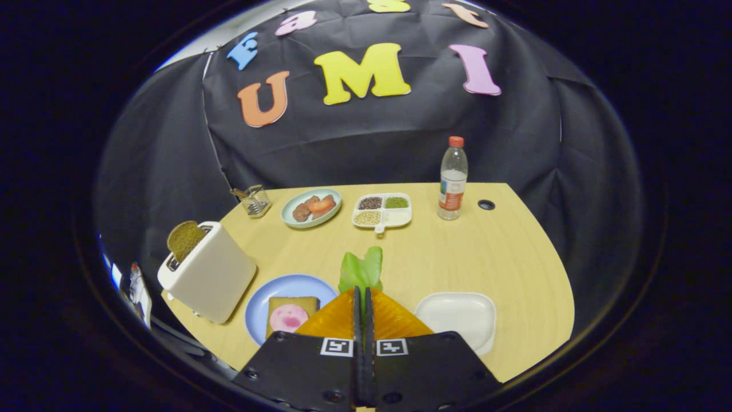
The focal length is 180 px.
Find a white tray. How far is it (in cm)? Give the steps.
Position in the image: (395, 216)
Edge pixels: (353, 213), (412, 213)
Span in pixels = 412 - 353 = 59 px
True span ≈ 16.1 cm
Distance = focal length * true span / span in pixels = 180 * 16.1 / 59 = 49.1 cm
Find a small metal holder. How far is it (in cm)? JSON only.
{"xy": [255, 201], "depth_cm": 56.2}
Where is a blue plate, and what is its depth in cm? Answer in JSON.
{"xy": [298, 285], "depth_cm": 32.0}
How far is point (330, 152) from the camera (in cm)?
75.0
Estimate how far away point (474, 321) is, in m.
0.205
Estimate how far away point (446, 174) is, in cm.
38.7
